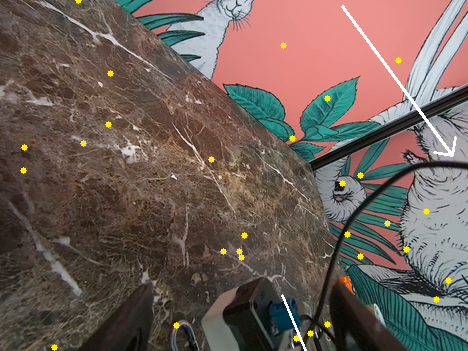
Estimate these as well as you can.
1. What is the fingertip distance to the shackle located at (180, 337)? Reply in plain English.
The shackle located at (180, 337) lies roughly 19.3 centimeters from the fingertips.
